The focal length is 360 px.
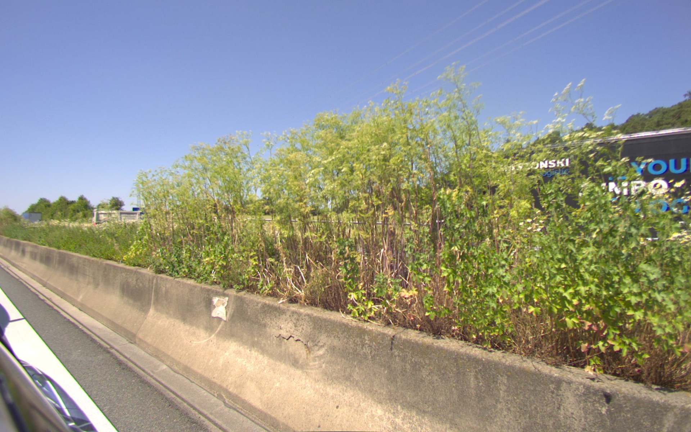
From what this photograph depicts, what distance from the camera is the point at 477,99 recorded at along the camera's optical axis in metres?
2.30

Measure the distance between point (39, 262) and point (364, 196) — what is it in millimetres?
11327

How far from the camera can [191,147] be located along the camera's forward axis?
449 centimetres

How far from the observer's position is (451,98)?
2309 millimetres

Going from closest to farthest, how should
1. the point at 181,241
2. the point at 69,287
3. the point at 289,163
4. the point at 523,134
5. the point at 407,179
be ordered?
the point at 523,134, the point at 407,179, the point at 289,163, the point at 181,241, the point at 69,287

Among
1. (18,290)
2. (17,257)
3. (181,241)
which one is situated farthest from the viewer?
(17,257)

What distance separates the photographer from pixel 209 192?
13.9ft

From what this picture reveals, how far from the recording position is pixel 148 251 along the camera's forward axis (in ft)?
18.0

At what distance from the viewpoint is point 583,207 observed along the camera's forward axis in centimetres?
214

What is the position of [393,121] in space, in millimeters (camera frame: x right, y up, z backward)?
(455, 773, -3058)

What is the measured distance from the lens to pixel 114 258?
6389mm

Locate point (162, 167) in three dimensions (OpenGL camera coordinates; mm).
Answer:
(-2534, 655, -5121)

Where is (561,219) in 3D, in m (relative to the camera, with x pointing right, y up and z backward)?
(1.35, -0.03, -2.19)

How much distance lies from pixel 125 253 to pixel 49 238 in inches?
200

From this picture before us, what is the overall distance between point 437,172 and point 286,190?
1419 millimetres

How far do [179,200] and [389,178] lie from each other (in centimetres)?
325

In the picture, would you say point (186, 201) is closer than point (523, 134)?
No

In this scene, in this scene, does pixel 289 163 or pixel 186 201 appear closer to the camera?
pixel 289 163

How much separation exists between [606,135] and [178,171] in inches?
194

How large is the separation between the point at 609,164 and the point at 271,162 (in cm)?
263

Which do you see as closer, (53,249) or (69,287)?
(69,287)

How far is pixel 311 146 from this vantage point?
3971mm

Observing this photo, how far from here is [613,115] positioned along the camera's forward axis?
2125 mm
